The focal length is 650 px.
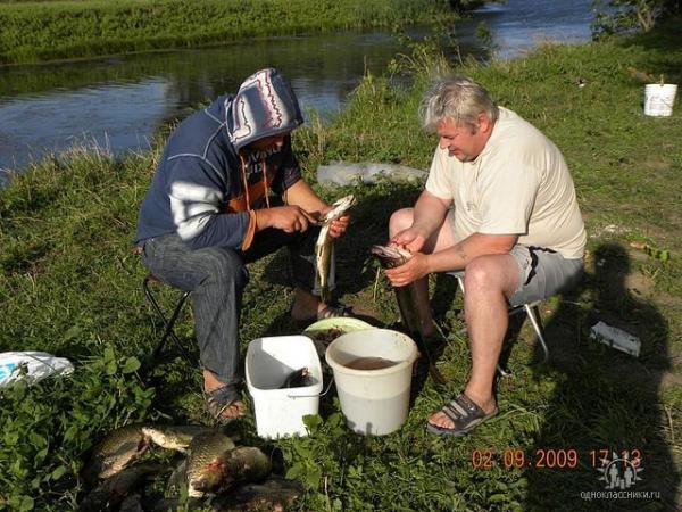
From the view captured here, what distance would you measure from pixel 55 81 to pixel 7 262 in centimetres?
1342

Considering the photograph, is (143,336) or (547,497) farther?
(143,336)

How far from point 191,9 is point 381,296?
23.9m

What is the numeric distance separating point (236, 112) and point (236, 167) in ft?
0.94

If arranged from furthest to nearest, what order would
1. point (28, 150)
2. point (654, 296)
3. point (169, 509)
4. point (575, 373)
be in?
point (28, 150) → point (654, 296) → point (575, 373) → point (169, 509)

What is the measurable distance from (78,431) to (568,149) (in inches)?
221

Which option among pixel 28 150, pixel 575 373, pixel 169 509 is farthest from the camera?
pixel 28 150

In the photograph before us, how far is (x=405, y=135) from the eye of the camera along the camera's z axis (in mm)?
7238

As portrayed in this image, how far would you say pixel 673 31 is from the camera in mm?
14719

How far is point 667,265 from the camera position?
13.6 feet

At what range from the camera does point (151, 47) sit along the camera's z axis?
72.0 ft

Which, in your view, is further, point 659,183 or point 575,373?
point 659,183

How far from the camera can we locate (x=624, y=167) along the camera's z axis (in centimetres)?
605

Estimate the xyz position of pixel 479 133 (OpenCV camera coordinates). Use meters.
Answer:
(0.58, -0.52, 2.73)

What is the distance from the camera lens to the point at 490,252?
2.72 meters

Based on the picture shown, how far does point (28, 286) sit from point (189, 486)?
2499 mm

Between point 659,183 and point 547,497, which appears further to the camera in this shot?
point 659,183

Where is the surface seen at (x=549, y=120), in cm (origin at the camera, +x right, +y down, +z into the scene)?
(253, -165, 787)

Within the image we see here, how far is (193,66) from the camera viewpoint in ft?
59.5

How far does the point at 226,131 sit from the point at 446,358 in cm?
159

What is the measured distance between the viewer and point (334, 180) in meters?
5.86

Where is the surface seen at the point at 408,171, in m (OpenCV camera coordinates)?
(0.61, -0.77, 5.86)

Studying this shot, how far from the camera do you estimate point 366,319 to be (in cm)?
388
